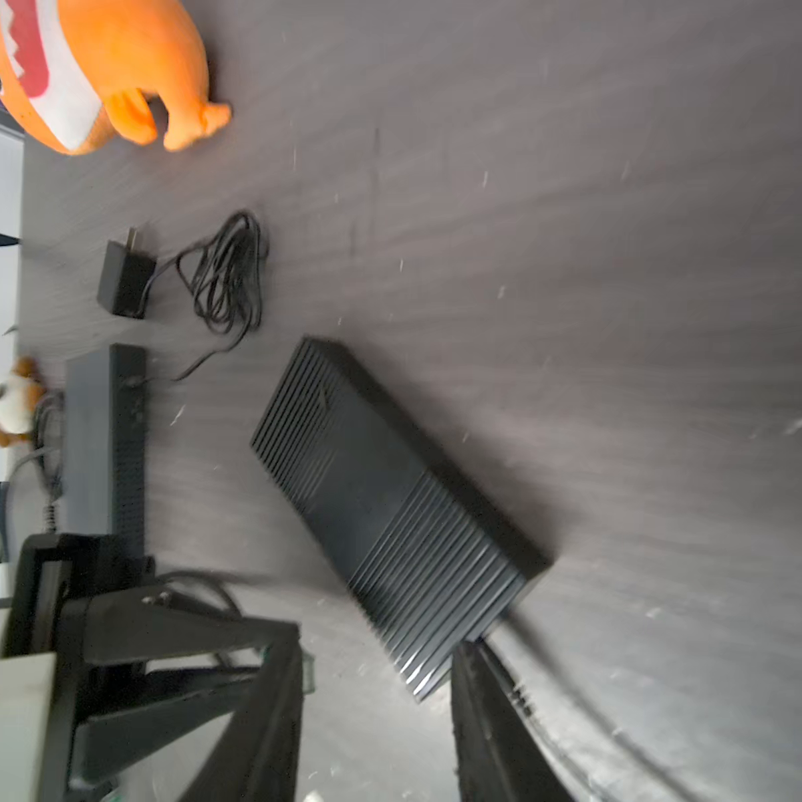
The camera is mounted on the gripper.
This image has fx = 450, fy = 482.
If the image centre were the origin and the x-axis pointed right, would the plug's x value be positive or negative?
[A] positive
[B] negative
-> B
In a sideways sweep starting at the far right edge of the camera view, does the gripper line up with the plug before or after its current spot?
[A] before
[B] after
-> B
